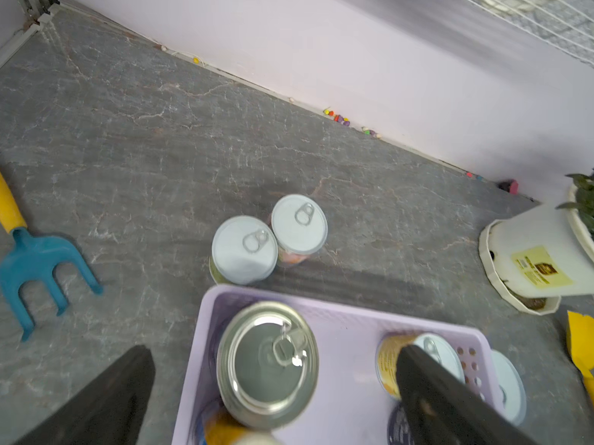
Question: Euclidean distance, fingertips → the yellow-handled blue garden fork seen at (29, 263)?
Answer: 313 mm

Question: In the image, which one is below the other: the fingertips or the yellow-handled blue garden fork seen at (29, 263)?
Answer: the fingertips

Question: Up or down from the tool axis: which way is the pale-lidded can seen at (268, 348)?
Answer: down

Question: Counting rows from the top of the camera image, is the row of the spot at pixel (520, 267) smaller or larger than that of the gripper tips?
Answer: smaller

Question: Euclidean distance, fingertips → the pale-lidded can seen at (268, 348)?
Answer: 124 mm

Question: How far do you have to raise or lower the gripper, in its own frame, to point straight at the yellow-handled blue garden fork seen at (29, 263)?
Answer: down by 80 mm

